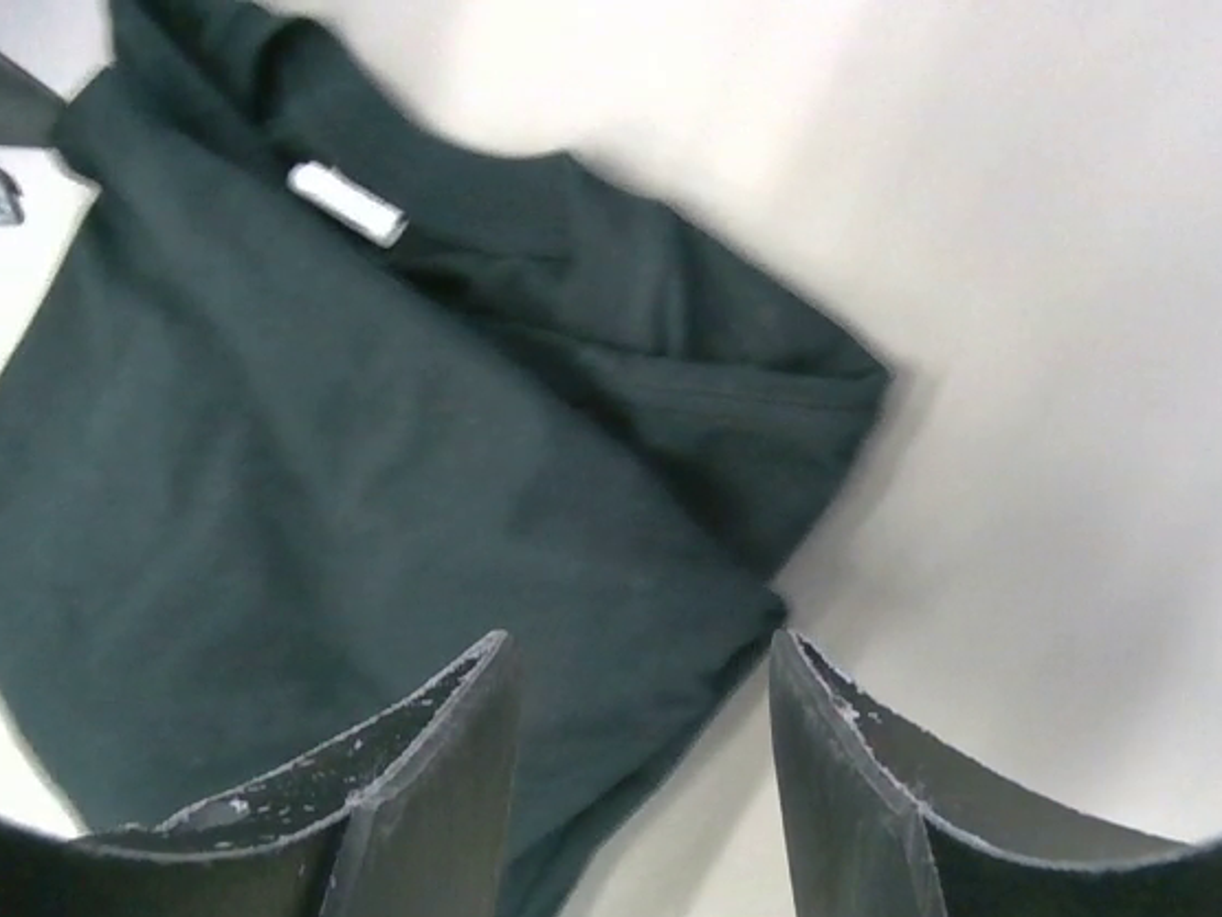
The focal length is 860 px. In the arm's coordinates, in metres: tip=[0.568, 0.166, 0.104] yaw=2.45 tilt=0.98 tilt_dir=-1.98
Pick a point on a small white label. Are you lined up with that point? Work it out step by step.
Small white label: pixel (321, 185)
Spot straight below the gripper: (721, 637)
Offset right in the image ≈ -0.129 m
Offset up in the image ≈ 0.129 m
Image right, in the arm's axes = (cos(yaw), sin(yaw)) = (cos(2.45), sin(2.45)) = (-0.770, 0.638)
Image up, in the arm's axes = (-sin(yaw), cos(yaw)) = (-0.638, -0.770)
Move = offset right × image right + offset up × image up = -0.129 × (-0.770, 0.638) + 0.129 × (-0.638, -0.770) = (0.017, -0.182) m
Goal = tip + move = (0.568, 0.166) + (0.017, -0.182) = (0.585, -0.016) m
Length of the move = √(0.017² + (-0.182)²) = 0.183 m
Lined up (within 0.02 m)? 0.183 ≥ 0.02, so no
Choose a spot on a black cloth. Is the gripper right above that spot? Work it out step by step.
Black cloth: pixel (282, 456)
Spot straight below the gripper: (721, 637)
Offset right in the image ≈ -0.135 m
Offset up in the image ≈ 0.048 m
Image right, in the arm's axes = (cos(yaw), sin(yaw)) = (cos(2.45), sin(2.45)) = (-0.770, 0.638)
Image up, in the arm's axes = (-sin(yaw), cos(yaw)) = (-0.638, -0.770)
Move = offset right × image right + offset up × image up = -0.135 × (-0.770, 0.638) + 0.048 × (-0.638, -0.770) = (0.073, -0.123) m
Goal = tip + move = (0.568, 0.166) + (0.073, -0.123) = (0.641, 0.043) m
Length of the move = √(0.073² + (-0.123)²) = 0.143 m
Lined up (within 0.02 m)? 0.143 ≥ 0.02, so no
